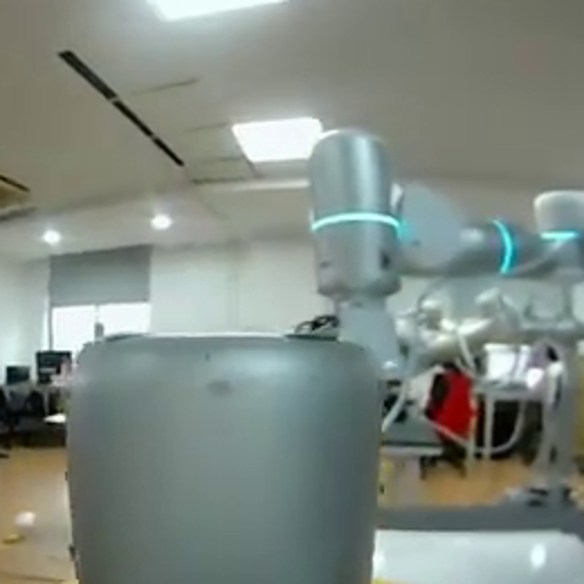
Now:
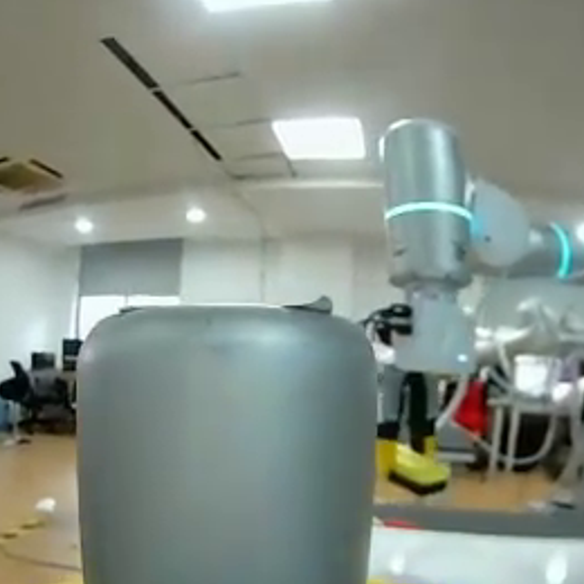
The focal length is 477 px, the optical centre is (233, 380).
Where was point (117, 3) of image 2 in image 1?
[74, 17]
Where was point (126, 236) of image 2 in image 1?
[94, 246]
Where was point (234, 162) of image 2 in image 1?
[197, 167]
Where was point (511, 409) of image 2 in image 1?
[484, 398]
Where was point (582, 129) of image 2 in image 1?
[543, 117]
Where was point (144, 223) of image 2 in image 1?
[111, 232]
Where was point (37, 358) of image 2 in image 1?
[11, 372]
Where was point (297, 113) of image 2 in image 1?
[256, 116]
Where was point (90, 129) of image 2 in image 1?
[52, 142]
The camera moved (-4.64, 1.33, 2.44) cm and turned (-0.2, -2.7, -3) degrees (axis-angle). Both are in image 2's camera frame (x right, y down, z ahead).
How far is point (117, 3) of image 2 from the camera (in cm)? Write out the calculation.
In image 1: (74, 17)
Lens distortion: too large to triangulate
Estimated depth ≈ 163.9 cm
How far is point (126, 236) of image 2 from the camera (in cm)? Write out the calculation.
In image 1: (94, 246)
Lens distortion: too large to triangulate
Estimated depth ≈ 542.4 cm
